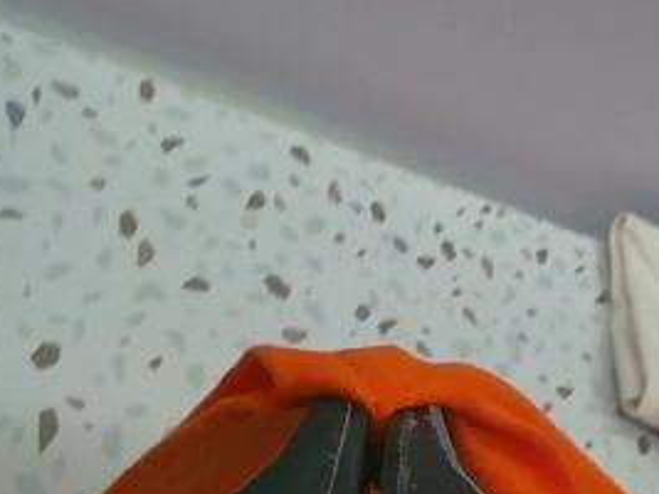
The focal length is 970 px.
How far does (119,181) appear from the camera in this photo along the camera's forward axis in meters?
0.674

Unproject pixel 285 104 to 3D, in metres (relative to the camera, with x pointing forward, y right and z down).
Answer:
(0.784, -0.034, -0.115)

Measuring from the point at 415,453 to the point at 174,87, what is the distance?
2.161 ft

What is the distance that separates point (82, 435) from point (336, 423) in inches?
19.00

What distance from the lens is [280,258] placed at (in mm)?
712

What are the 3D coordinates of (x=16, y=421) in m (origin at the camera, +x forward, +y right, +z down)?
(0.558, -0.174, 0.097)

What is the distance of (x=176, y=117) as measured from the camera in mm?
727

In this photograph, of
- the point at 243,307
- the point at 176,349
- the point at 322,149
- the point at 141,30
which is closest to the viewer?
the point at 176,349

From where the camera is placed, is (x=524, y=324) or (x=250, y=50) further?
(x=524, y=324)

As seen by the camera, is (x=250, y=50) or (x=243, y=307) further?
(x=250, y=50)

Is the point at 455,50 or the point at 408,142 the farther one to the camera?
the point at 408,142

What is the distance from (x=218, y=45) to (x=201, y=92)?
0.038 metres

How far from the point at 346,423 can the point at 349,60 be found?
66.6 centimetres

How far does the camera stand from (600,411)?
2.639ft

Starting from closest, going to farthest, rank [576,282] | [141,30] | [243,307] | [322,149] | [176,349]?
[176,349], [243,307], [141,30], [322,149], [576,282]

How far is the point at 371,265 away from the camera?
75.2 cm

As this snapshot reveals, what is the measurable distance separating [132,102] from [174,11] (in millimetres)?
75

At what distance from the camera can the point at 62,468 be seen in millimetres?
559

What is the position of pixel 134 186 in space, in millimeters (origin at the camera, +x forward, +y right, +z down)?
(678, -132, -42)

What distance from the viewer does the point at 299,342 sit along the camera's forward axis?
2.244 ft

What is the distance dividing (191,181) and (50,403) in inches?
7.85

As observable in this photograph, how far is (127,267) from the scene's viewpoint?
0.643 m

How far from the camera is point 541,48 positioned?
2.462 ft
